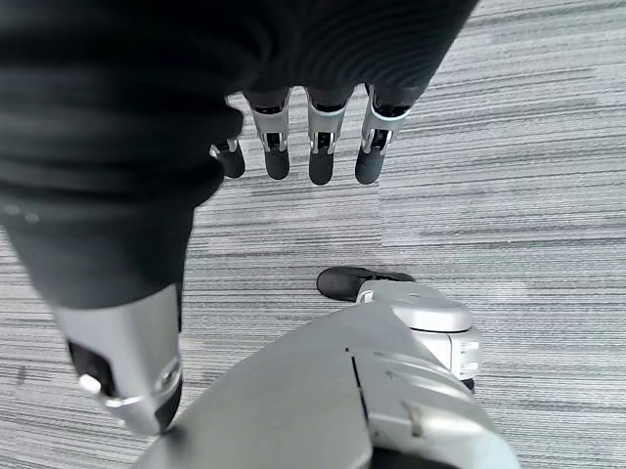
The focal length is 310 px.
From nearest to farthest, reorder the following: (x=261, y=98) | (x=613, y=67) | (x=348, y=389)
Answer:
(x=348, y=389) < (x=261, y=98) < (x=613, y=67)

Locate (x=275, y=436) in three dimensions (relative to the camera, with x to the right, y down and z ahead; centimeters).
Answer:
(-0.6, 5.1, 8.4)

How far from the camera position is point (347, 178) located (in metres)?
0.61

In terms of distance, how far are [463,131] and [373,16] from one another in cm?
60.3

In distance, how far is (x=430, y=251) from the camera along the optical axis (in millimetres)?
568

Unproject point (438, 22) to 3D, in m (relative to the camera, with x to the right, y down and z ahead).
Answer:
(0.030, -0.048, 0.067)

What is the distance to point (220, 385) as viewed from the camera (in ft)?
0.36

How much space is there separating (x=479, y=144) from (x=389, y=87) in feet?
1.88

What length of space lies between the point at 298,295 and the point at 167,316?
1.821 feet

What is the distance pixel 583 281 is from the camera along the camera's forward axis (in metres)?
0.52

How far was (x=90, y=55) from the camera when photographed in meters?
0.04

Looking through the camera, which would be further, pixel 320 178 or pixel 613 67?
pixel 613 67

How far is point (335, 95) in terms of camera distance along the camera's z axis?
12.3cm

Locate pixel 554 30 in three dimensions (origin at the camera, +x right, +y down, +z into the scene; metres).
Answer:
(0.454, -0.383, 0.539)

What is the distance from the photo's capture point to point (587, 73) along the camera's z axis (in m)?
0.52

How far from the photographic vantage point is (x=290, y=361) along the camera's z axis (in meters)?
0.12

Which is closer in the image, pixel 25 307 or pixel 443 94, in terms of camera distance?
pixel 443 94

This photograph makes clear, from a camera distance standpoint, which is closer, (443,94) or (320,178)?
(320,178)

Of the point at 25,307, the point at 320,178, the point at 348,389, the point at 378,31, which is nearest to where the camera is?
the point at 378,31

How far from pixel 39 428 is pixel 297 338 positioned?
3.320 ft

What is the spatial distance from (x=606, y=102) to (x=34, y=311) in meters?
1.31

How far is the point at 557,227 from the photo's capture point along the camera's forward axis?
52.6 cm

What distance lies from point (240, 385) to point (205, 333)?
0.60 metres
